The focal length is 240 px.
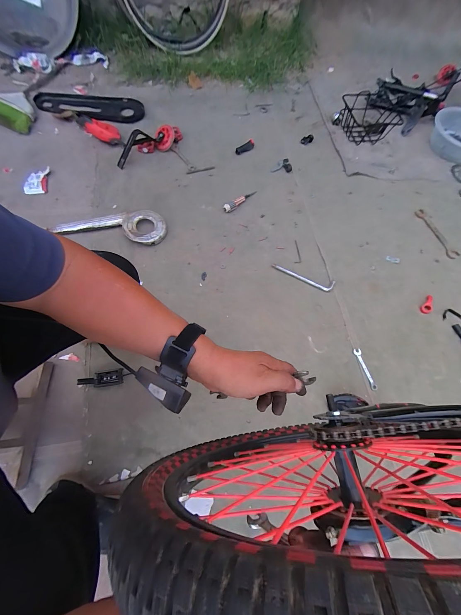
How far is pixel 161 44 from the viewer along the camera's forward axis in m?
1.45

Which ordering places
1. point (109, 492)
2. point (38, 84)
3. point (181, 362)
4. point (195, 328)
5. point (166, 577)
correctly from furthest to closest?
1. point (38, 84)
2. point (109, 492)
3. point (195, 328)
4. point (181, 362)
5. point (166, 577)

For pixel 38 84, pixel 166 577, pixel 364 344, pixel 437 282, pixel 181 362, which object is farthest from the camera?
pixel 38 84

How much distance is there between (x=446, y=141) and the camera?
1.16m

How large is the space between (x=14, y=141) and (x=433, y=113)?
78.51 inches

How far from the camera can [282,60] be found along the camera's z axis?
130.0 cm

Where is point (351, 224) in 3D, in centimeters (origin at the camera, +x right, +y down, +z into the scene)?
(52.1, -35.5, 103.7)

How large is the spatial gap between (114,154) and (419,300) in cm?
141.1

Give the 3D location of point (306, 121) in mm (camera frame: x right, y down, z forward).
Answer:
(379, -925, 1203)

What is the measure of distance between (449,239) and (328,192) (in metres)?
0.55

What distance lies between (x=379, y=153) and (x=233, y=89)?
826 millimetres

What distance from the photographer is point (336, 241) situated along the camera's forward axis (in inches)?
39.19

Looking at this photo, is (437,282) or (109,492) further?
(437,282)

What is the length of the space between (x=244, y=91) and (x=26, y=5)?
1.28 meters

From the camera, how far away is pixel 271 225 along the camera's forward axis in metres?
1.01

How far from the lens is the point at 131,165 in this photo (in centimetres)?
107.1

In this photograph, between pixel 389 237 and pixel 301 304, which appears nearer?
pixel 301 304

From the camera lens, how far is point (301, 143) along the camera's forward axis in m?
1.18

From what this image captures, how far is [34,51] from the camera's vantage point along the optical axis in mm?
1282

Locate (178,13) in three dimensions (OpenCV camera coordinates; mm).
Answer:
(-305, -1733, 1428)

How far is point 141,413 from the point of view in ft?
2.29

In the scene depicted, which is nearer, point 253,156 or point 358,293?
point 358,293

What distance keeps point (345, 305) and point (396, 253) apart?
1.142 feet
